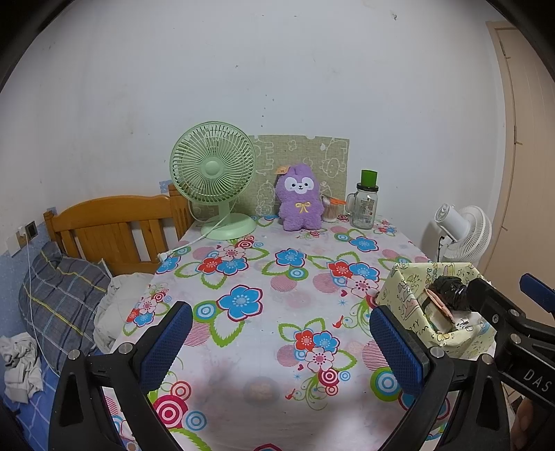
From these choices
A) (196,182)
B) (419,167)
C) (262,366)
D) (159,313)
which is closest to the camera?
(262,366)

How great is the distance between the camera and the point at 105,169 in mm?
612

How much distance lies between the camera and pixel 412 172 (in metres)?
0.714

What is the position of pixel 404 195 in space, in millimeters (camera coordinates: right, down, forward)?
(513, -191, 757)

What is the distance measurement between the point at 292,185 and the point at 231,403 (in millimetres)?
578

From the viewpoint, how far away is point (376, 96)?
0.578m

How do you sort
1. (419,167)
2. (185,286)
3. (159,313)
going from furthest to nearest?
(419,167), (185,286), (159,313)

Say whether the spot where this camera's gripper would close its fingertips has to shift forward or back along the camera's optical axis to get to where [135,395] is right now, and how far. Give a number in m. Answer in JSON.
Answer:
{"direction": "back", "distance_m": 0.090}

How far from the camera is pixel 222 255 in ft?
1.685

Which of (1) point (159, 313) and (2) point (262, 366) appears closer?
(2) point (262, 366)

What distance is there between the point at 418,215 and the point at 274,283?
30.03 inches

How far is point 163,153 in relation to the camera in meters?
0.626

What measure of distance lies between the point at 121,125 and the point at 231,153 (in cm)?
54.1

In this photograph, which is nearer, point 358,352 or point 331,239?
point 358,352

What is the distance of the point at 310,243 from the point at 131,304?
516 mm

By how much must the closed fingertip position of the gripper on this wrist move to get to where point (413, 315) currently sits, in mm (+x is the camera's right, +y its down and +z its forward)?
(167, 56, 88)

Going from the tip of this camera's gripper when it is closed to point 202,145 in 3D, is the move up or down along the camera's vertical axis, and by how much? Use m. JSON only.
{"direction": "up", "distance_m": 0.261}

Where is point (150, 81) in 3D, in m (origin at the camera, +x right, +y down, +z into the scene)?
(-0.462, -0.574, 0.488)

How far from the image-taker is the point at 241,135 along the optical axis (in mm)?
456

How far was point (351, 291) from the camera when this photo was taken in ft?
1.289

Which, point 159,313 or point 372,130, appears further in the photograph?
point 372,130

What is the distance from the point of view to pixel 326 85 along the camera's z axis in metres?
0.564

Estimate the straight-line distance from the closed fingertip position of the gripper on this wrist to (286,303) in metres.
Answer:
0.253

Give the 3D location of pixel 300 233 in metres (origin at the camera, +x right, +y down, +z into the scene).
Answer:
(0.062, -0.024, 0.624)

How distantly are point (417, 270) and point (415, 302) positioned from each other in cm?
9.6

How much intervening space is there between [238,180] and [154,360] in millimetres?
484

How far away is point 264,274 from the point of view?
17.56 inches
